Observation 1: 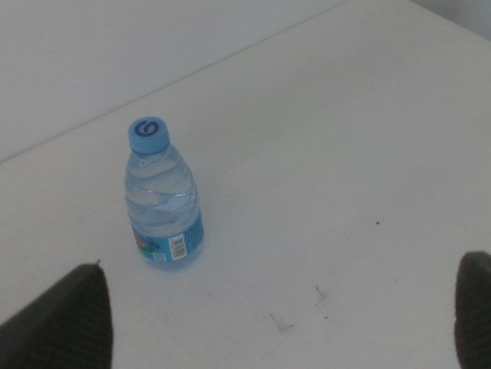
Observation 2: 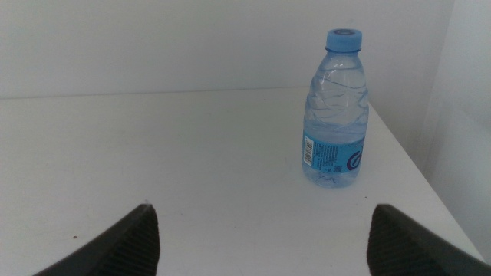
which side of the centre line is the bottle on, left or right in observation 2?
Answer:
right
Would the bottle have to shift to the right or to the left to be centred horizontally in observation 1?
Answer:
right
